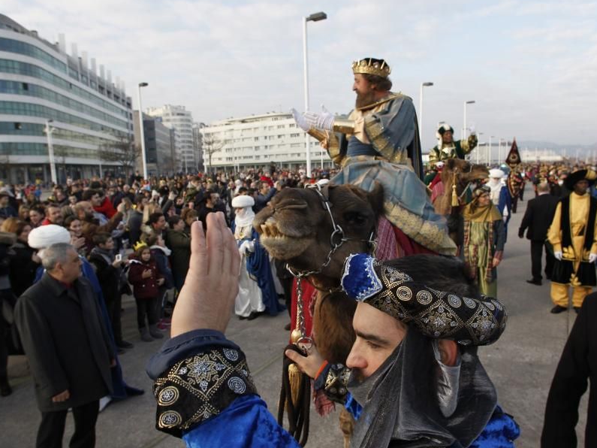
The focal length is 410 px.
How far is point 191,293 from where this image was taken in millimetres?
995

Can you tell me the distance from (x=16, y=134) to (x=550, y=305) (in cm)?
7681

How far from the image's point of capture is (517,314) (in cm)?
687

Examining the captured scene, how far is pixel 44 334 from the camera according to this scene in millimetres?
3286

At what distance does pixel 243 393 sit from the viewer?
94 cm

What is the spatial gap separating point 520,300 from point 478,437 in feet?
24.8

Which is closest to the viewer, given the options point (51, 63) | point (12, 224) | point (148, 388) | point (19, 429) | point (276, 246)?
point (276, 246)

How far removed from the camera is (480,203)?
23.3 feet

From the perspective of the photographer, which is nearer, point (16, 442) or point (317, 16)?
point (16, 442)

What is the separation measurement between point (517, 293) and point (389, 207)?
684 centimetres

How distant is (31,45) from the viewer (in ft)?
218

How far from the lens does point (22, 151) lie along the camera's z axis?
217ft

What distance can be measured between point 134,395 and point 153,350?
124 centimetres

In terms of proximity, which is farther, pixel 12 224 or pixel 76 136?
pixel 76 136

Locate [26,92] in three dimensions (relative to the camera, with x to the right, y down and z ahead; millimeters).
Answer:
(-42947, -20817, 66279)

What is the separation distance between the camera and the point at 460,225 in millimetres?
5501

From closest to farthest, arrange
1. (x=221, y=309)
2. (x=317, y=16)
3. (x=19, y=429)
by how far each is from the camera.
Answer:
(x=221, y=309) → (x=19, y=429) → (x=317, y=16)

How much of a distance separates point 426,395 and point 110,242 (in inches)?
230

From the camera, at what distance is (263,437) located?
36.2 inches

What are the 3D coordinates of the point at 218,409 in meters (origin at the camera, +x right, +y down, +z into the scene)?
(-0.18, 0.41, 0.90)

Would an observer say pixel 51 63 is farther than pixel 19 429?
Yes

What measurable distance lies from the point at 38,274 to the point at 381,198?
4.07m

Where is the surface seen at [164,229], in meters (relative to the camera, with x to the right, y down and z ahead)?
(-2.53, 0.11, 7.78)
